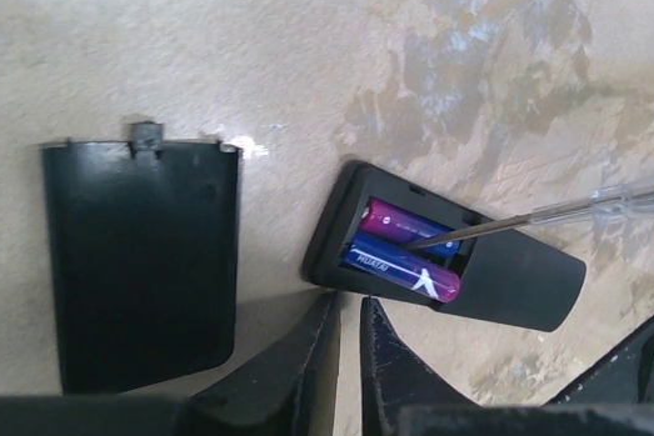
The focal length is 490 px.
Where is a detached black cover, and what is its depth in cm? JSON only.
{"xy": [144, 210], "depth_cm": 10.2}
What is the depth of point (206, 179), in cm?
10.9
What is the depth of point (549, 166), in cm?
20.6
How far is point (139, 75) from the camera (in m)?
0.098
